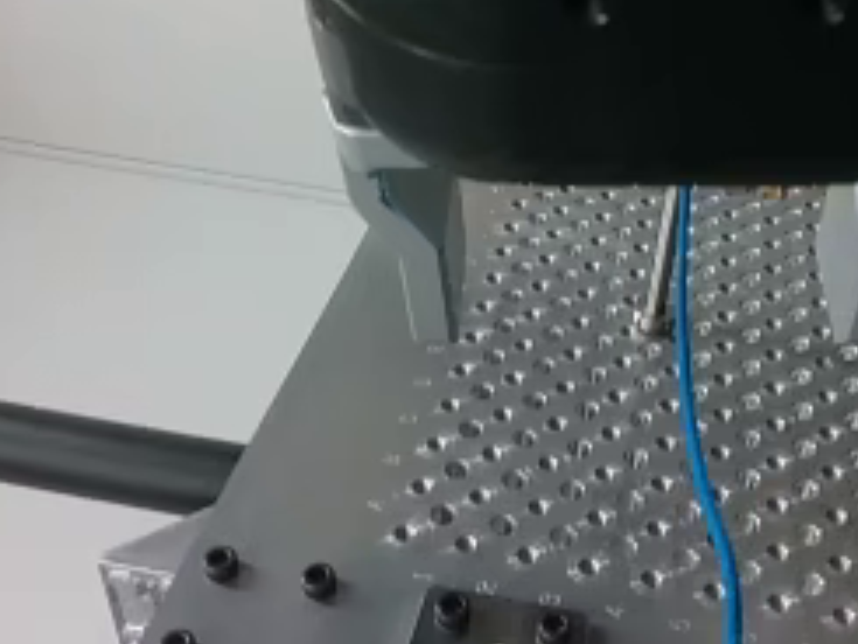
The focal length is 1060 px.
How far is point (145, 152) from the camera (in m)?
1.661
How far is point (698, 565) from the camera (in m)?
0.343
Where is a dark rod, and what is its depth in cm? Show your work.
Pixel: (75, 456)
Edges: (13, 481), (26, 409)
Span in pixels = sqrt((26 - 13)^2 + (481 - 409)^2) = 73 px
True span ≈ 2.7 cm
Depth = focal length * true span / span in pixels = 1060 * 2.7 / 73 = 39.2 cm
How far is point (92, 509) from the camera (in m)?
1.194
